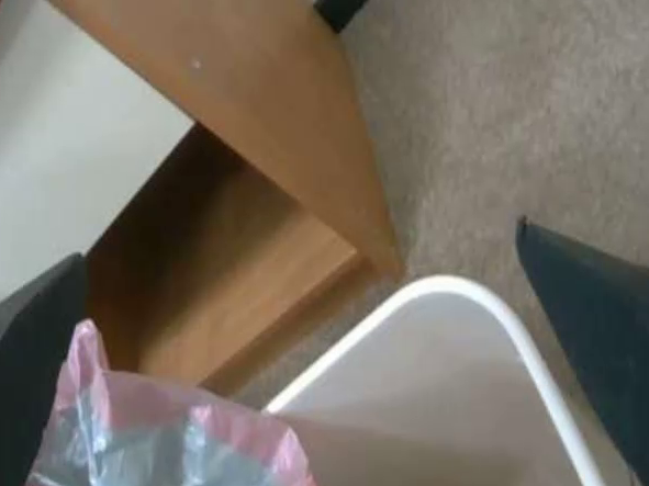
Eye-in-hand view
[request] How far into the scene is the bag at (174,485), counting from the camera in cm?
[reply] 27.9 cm
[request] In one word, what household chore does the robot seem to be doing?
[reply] Tidying
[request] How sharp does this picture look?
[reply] Soft and somewhat blurry.
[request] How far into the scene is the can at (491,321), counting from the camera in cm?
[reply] 22.8 cm
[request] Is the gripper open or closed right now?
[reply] The gripper is open, with its two dark fingers spread wide apart.
